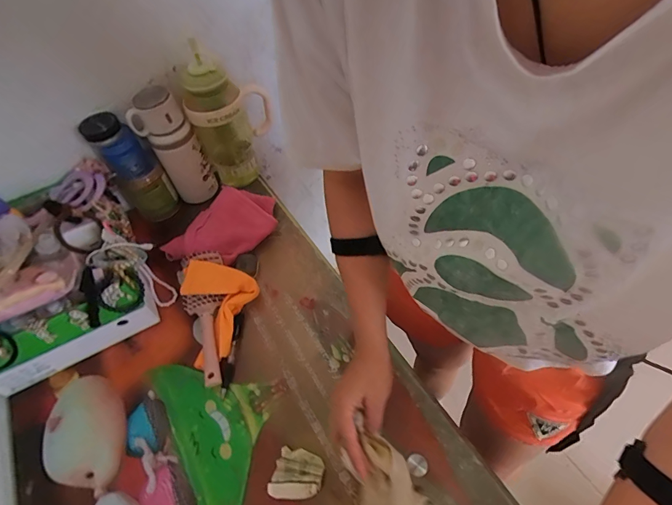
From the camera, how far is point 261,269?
2.207 ft

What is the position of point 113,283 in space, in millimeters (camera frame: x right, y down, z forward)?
(-299, 42, 517)

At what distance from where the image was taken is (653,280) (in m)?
0.210

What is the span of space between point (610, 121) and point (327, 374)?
479 mm

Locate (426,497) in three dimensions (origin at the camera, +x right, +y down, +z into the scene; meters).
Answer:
(0.107, 0.290, 0.455)

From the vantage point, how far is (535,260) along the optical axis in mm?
234

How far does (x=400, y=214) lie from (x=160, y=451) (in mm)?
468

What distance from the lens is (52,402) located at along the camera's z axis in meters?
0.571

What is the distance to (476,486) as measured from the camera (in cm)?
46.3

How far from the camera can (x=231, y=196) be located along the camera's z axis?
702mm

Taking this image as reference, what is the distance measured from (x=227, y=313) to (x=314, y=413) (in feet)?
0.663

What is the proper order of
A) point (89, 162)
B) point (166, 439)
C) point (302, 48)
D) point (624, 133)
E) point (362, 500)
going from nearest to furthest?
point (624, 133), point (302, 48), point (362, 500), point (166, 439), point (89, 162)

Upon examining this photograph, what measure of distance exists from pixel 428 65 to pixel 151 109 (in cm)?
53.6

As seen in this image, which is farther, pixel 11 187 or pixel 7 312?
pixel 11 187

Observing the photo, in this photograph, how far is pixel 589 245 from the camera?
8.14 inches

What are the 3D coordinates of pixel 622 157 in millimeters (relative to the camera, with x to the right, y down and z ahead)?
(135, -45, 181)

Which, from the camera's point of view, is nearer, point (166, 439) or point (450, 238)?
point (450, 238)

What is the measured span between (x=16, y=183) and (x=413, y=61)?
830 millimetres

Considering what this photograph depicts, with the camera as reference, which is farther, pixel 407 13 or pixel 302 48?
pixel 302 48

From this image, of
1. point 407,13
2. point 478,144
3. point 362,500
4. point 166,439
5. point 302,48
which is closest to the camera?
point 407,13

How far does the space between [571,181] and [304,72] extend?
192 mm

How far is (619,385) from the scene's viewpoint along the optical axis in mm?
460

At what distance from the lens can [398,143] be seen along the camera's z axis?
0.251m
